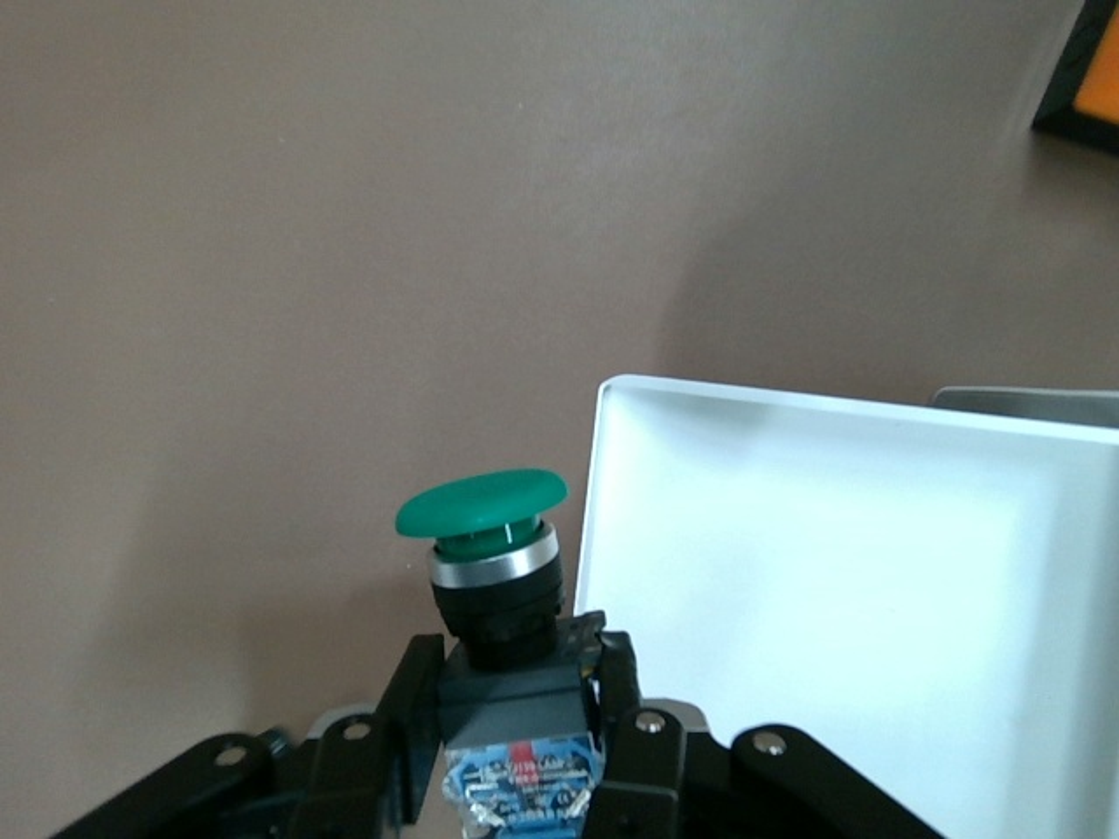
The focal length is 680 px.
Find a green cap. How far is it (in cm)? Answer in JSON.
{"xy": [481, 502], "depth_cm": 14.4}
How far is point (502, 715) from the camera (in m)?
0.142
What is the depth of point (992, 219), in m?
0.344
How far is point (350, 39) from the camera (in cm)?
35.4
